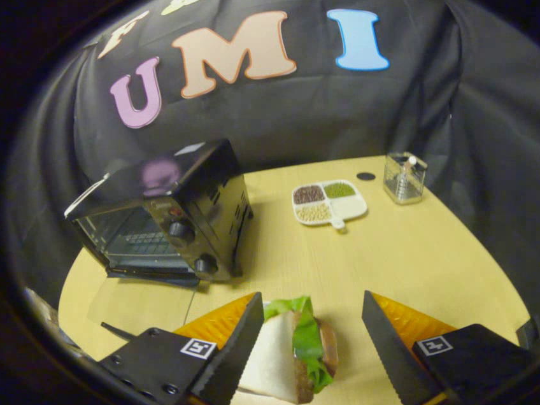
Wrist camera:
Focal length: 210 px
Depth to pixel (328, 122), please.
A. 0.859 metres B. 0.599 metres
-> B. 0.599 metres
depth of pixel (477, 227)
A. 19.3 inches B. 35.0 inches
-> A. 19.3 inches
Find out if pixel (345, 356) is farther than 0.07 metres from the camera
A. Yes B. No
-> A. Yes
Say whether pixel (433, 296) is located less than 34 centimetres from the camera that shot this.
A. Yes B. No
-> A. Yes
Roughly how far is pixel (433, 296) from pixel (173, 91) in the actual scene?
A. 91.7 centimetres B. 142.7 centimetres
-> A. 91.7 centimetres
